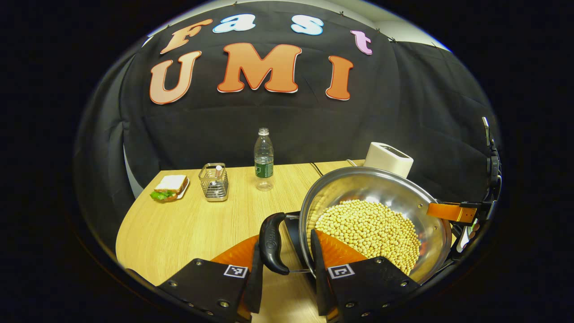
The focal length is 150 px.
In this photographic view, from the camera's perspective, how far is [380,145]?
0.530 metres

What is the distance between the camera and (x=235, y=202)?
41.6 cm

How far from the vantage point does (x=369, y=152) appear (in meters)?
0.570

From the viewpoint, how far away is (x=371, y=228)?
7.32 inches

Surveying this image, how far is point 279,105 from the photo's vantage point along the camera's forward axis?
0.619 meters

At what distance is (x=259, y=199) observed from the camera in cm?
43.6

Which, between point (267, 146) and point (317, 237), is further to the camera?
point (267, 146)

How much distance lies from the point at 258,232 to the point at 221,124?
554 mm

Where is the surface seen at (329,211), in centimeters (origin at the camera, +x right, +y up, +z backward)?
(7.2, -8.8, -22.1)

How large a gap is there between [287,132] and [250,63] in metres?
0.436

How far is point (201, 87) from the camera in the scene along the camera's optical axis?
481 mm

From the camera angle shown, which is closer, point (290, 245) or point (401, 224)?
point (401, 224)

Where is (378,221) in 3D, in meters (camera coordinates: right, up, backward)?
(0.165, -0.115, -0.199)

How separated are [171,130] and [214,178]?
49.5cm

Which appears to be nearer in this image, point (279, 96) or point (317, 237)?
point (317, 237)

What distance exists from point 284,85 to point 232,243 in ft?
2.314

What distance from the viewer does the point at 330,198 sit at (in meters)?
0.224

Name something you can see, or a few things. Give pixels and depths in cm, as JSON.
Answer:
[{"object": "pot", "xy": [377, 197], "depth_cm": 24.4}]
